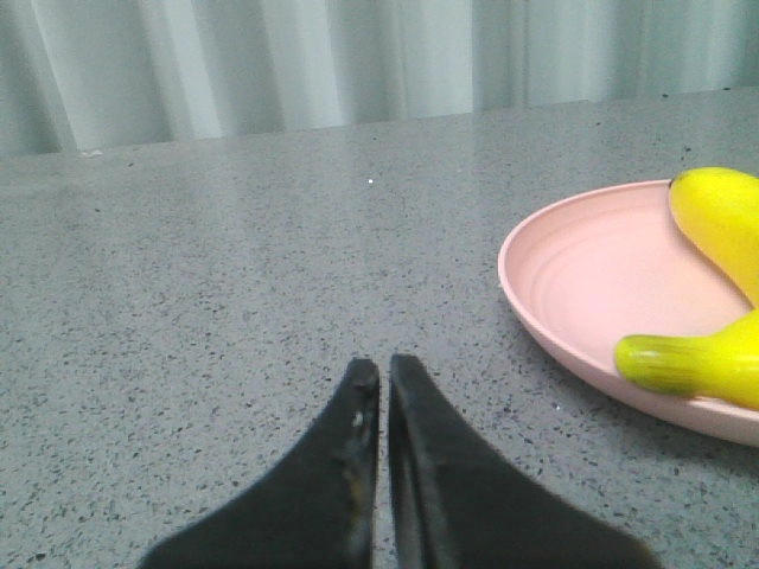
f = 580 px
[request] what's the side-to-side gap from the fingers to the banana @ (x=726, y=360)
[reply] Right 10.2 centimeters
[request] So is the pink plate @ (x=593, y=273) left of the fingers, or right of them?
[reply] Right
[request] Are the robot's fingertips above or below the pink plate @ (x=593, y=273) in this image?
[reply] Below
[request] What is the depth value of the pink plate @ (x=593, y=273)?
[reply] Approx. 29.7 centimeters
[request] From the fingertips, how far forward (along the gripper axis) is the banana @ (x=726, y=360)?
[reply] Approx. 5.2 centimeters
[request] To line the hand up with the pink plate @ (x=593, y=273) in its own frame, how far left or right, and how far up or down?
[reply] Right 11.1 centimeters, then down 3.8 centimeters
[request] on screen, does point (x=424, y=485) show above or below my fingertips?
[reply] Below
